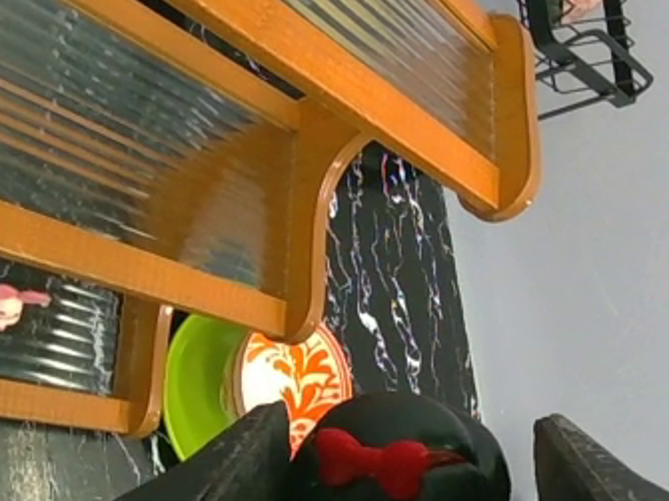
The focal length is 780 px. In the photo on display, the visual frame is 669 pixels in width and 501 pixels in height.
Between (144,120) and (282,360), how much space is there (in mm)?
257

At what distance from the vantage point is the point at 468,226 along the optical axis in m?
0.930

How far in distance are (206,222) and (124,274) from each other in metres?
0.066

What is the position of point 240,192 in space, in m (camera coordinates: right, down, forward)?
(-0.049, -0.031, 0.435)

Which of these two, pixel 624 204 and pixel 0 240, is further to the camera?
pixel 624 204

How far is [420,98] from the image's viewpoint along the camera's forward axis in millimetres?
330

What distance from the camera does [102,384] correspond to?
515 mm

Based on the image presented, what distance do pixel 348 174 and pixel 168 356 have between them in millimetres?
305

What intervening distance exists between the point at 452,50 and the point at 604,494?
0.298 m

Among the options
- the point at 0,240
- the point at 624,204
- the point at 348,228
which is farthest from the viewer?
the point at 624,204

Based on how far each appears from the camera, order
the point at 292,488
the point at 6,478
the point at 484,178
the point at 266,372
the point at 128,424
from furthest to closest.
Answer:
the point at 266,372, the point at 128,424, the point at 6,478, the point at 484,178, the point at 292,488

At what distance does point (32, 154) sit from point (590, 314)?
0.643 metres

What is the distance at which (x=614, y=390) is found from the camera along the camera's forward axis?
832mm

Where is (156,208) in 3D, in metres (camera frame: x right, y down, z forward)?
(-0.086, -0.020, 0.398)

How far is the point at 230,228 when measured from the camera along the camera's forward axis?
1.388 ft

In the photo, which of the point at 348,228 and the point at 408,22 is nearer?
the point at 408,22

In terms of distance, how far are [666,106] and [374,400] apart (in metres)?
0.779

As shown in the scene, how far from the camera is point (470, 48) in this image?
1.242 feet

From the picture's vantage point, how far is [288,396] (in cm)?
60.7

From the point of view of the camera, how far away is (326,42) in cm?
28.1

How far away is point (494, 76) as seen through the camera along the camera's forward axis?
38.7cm

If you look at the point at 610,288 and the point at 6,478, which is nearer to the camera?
the point at 6,478

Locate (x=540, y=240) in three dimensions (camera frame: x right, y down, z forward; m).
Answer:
(0.239, -0.012, 0.889)
